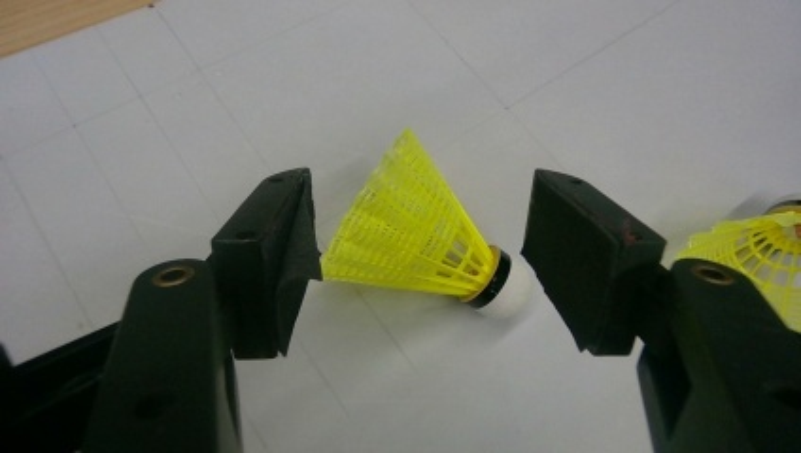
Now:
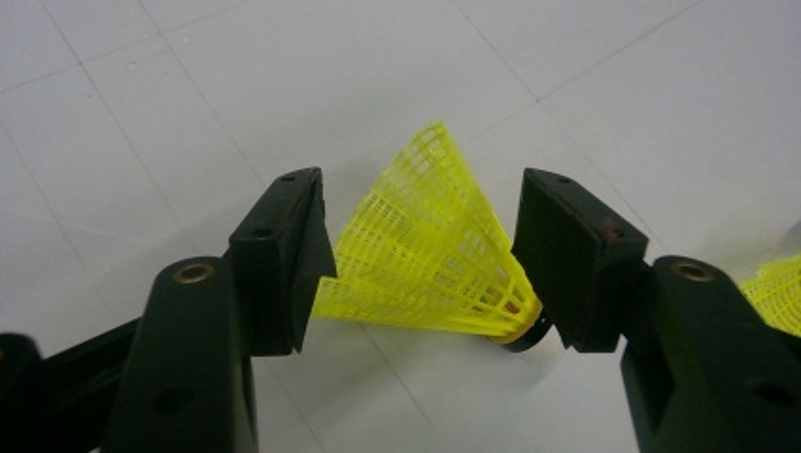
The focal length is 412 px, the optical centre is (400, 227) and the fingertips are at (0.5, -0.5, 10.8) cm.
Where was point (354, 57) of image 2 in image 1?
[352, 80]
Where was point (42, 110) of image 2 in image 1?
[113, 133]
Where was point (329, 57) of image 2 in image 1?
[332, 81]
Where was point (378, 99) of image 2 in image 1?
[372, 112]
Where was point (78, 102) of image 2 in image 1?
[139, 126]
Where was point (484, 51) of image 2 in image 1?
[461, 70]
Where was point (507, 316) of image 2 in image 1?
[468, 277]
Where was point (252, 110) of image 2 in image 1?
[270, 126]
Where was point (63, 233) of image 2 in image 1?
[131, 224]
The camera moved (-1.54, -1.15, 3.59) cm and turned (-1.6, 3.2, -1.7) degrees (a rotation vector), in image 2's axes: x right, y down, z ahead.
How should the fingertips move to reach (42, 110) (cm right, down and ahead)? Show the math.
In image 1: (113, 133)
Lens distortion: small
Corrected for the turn = (113, 133) rotated by (1.6, -3.2, 1.7) degrees = (78, 107)
Disparity in x = 78 − 42 = 36 px
Pixels from centre = 78 − 400 = -322 px
Depth = (focal length × move right − pixels from centre × move ahead) / disparity = (412 × (-1.54) − (-322) × 3.59) / 36 = (-634.48 − (-1155.98)) / 36 = 521.5 / 36 = 14.5 cm
Right of the camera ≈ -12.8 cm
Down from the camera ≈ -4.2 cm
From the fingertips = (right, down, depth) − fingertips = (-12.8, -4.2, 14.5) − (0.5, -0.5, 10.8) = (-13.3, -3.7, 3.7) cm
Between the fingers? no
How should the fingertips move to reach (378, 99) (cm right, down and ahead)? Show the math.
In image 1: (372, 112)
Lens distortion: small
Corrected for the turn = (372, 112) rotated by (1.6, -3.2, 1.7) degrees = (352, 98)
Disparity in x = 352 − 378 = -26 px
Pixels from centre = 352 − 400 = -48 px
Depth = (focal length × move right − pixels from centre × move ahead) / disparity = (412 × (-1.54) − (-48) × 3.59) / (-26) = (-634.48 − (-172.32)) / (-26) = -462.16 / (-26) = 17.8 cm
Right of the camera = (x − centre x) × depth / focal length = (378 − 400) × 17.8 / 412 = -1.0 cm
Down from the camera = (y − centre y) × depth / focal length = (99 − 227) × 17.8 / 412 = -5.5 cm
From the fingertips = (right, down, depth) − fingertips = (-1.0, -5.5, 17.8) − (0.5, -0.5, 10.8) = (-1.5, -5.0, 7.0) cm
Between the fingers? no
